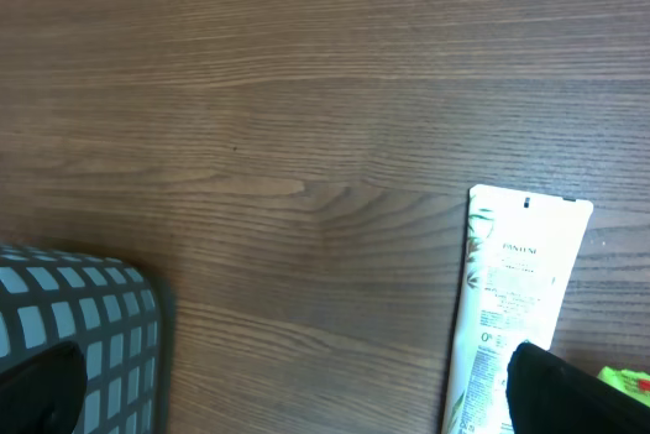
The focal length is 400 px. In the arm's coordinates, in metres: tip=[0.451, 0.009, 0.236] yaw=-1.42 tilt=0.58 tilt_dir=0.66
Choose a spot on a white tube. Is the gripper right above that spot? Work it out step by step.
White tube: pixel (527, 226)
Spot straight below the gripper: (380, 278)
Gap right in the picture ≈ 0.102 m
Gap up in the picture ≈ 0.041 m
Picture right, in the arm's axes = (cos(yaw), sin(yaw)) = (cos(-1.42), sin(-1.42)) = (0.150, -0.989)
Picture up, in the arm's axes = (-sin(yaw), cos(yaw)) = (0.989, 0.150)
Move = gap right · picture right + gap up · picture up = 0.102 · (0.150, -0.989) + 0.041 · (0.989, 0.150) = (0.056, -0.095) m
Goal = tip + move = (0.451, 0.009) + (0.056, -0.095) = (0.507, -0.086) m
Length of the move = √(0.056² + (-0.095)²) = 0.110 m
Lined up (within 0.02 m)? 0.110 ≥ 0.02, so no
